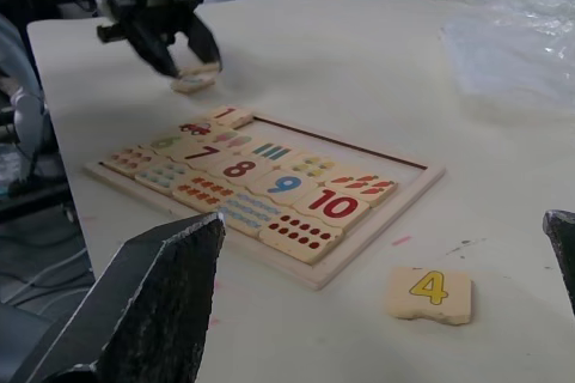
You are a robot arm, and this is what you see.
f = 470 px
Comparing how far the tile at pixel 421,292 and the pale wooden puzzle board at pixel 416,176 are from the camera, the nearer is the tile.
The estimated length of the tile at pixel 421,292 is 35 mm.
